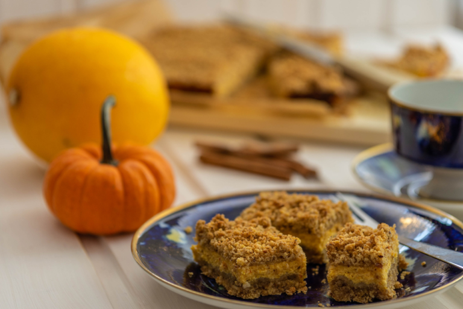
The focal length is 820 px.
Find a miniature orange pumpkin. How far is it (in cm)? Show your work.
Position in the image: (108, 184)
Opposite edges: (43, 192), (172, 178)
Size in the image = sqrt((172 - 43)**2 + (192 - 178)**2) = 130 px
Physical size ~ 8.7 cm
Distance = focal length * physical size / size in the image = 820 * 8.7 / 130 = 54.9 cm
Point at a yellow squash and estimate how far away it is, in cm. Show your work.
Position in the image: (81, 89)
Opposite edges: (8, 96), (166, 86)
Size in the image = sqrt((166 - 8)**2 + (96 - 86)**2) = 158 px
Physical size ~ 12.3 cm
Distance = focal length * physical size / size in the image = 820 * 12.3 / 158 = 63.8 cm
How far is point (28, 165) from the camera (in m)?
0.686
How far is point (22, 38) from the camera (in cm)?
79.2
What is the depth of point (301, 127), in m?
0.742
